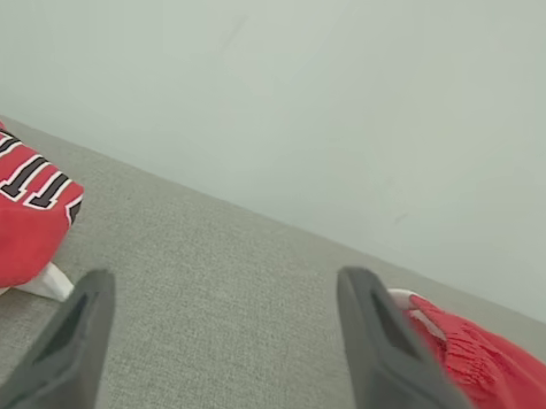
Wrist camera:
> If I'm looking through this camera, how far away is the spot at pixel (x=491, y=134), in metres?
About 0.682 m.
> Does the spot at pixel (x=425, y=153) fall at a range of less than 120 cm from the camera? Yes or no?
Yes
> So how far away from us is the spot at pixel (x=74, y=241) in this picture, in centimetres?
Roughly 33.8 cm from the viewpoint.
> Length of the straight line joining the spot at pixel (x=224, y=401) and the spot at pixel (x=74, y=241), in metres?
0.143 m or so.
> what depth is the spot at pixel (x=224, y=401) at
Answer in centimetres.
It's 26.9 cm away.
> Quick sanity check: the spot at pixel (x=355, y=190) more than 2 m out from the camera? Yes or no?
No
